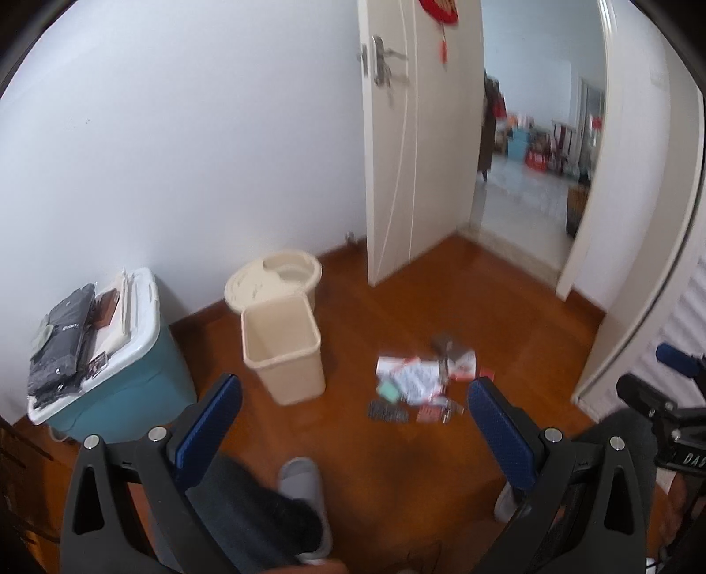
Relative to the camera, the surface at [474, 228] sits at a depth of 1.69 m.
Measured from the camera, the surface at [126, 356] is 0.48 m away.
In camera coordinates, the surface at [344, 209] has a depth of 1.26 m.
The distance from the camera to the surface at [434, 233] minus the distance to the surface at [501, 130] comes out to -2.35 m.
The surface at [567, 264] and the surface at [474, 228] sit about 0.76 m from each other.
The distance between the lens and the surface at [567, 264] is 1.04 m.
